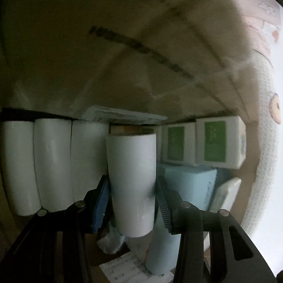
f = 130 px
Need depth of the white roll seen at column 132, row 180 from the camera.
The camera is 3.9 in from the white roll seen at column 132, row 180.
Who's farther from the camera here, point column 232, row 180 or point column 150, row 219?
Point column 232, row 180 is the more distant one.
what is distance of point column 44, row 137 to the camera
The camera is 4.4 in from point column 44, row 137.
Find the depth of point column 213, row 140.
I'd estimate 4.8 in.
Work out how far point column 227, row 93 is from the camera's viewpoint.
That's 2.8 in.
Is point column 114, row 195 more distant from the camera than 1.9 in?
Yes
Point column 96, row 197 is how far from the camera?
The depth is 3.2 in.
